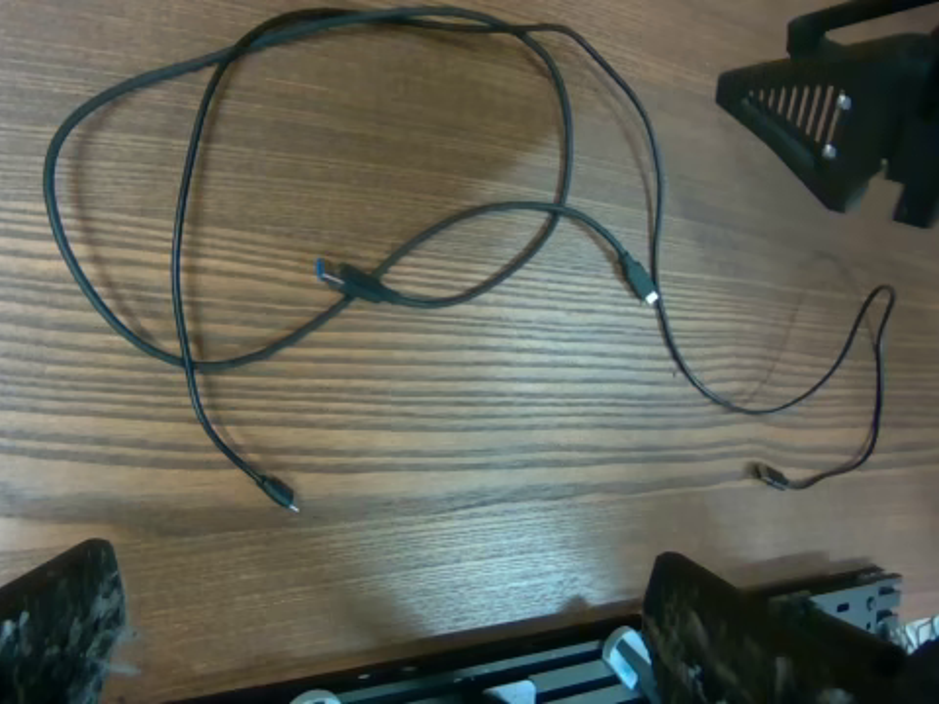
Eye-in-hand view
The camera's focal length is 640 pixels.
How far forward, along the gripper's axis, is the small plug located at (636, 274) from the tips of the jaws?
Roughly 12.2 in
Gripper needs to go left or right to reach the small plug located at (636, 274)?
Right
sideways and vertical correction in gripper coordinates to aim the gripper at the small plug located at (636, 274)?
6.1 in right, then 2.3 in down
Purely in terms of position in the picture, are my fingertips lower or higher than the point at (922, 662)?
Higher
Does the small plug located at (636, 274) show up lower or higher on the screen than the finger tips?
Higher
